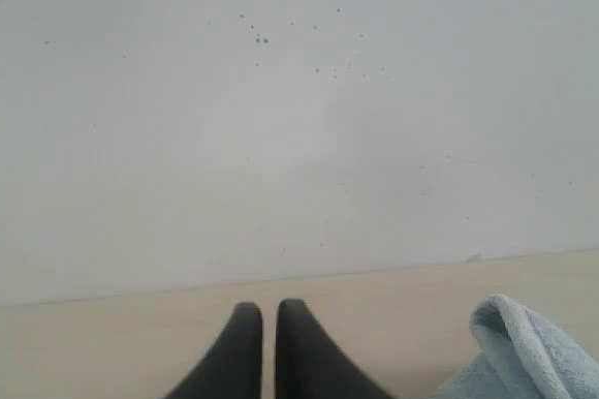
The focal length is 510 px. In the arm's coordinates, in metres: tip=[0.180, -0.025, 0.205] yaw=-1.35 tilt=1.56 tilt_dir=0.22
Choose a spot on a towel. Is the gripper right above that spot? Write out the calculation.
Towel: at (530, 398)
Going straight down, the gripper lands: below the image
Error right in the image ≈ 0.177 m
Error up in the image ≈ 0.196 m
Image right, in the arm's axes = (cos(yaw), sin(yaw)) = (cos(-1.35), sin(-1.35)) = (0.219, -0.976)
Image up, in the arm's axes = (-sin(yaw), cos(yaw)) = (0.976, 0.219)
Move = error right × image right + error up × image up = 0.177 × (0.219, -0.976) + 0.196 × (0.976, 0.219) = (0.230, -0.130) m
Target = tip + move = (0.180, -0.025) + (0.230, -0.130) = (0.410, -0.155) m
Length of the move = √(0.230² + (-0.130)²) = 0.264 m
Lined up (within 0.02 m)? 0.264 ≥ 0.02, so no
